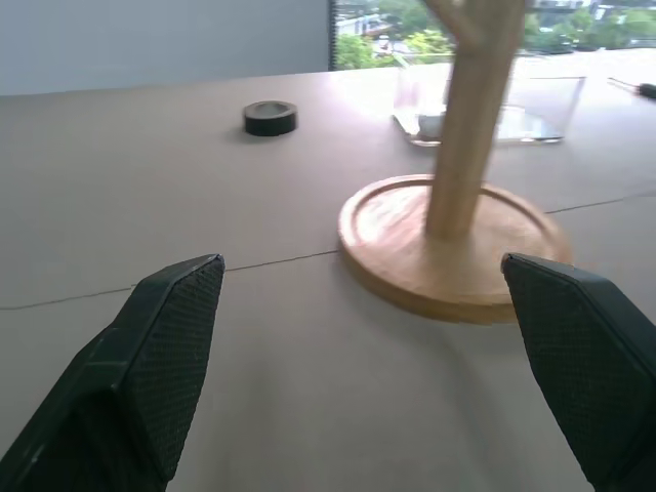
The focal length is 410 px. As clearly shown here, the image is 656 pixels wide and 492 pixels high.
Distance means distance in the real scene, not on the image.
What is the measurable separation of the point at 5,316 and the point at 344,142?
0.283 meters

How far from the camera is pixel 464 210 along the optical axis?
0.225 m

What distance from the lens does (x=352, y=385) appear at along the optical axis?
15.9 centimetres

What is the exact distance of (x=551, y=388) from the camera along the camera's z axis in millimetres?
80

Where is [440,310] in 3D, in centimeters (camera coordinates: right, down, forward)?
(5.3, 2.9, 19.0)

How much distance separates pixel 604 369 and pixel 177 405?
0.240 ft

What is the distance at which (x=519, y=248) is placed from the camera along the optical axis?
0.727 feet

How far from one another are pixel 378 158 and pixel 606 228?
0.174 metres

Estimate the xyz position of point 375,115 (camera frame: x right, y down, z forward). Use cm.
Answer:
(5.2, -14.5, 44.1)

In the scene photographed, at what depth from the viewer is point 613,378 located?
0.063 meters

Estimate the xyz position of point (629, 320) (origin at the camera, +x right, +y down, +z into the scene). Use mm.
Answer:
(49, 12, 65)

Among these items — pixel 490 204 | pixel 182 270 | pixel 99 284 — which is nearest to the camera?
pixel 182 270

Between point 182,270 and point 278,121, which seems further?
point 278,121

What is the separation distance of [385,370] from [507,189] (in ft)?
0.653

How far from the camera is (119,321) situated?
0.065 m

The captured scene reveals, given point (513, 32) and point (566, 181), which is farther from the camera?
point (566, 181)

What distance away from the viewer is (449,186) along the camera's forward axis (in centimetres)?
22.1

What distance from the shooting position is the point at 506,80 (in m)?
0.186

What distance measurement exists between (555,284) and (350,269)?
14.7cm

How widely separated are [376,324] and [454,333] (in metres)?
0.035

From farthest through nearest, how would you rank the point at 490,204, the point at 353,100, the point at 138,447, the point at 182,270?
the point at 353,100, the point at 490,204, the point at 182,270, the point at 138,447

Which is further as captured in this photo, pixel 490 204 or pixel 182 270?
pixel 490 204

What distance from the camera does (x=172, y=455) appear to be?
70 millimetres
